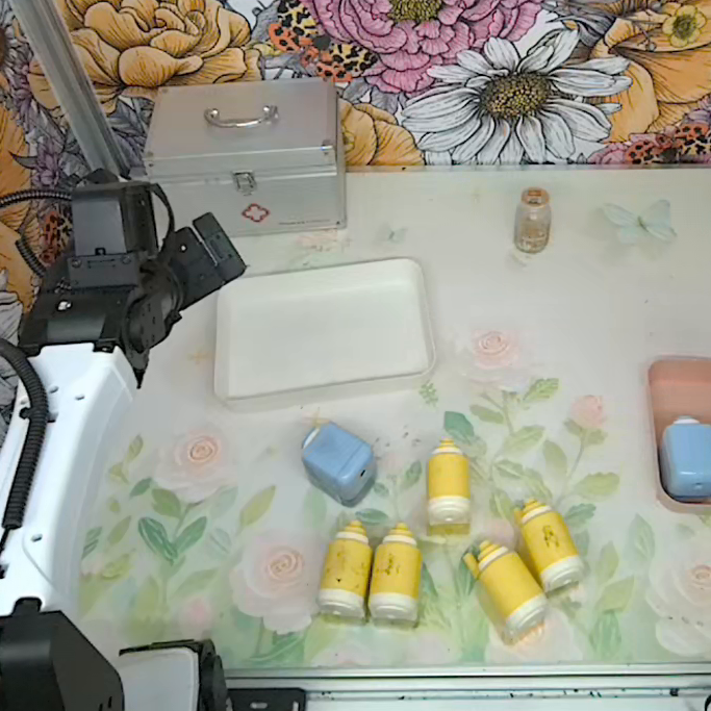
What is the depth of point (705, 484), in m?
0.858
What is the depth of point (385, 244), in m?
1.161
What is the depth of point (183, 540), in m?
0.877
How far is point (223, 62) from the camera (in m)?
1.126
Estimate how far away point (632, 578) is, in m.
0.850
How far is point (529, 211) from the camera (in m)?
1.083
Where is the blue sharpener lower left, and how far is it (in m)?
(339, 462), 0.853 m
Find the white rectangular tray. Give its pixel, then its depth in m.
(286, 335), 1.037 m
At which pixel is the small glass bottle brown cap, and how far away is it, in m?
(531, 227), 1.123 m
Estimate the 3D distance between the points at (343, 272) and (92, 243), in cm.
50.8
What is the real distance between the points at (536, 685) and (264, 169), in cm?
70.0
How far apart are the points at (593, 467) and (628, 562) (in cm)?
11.0
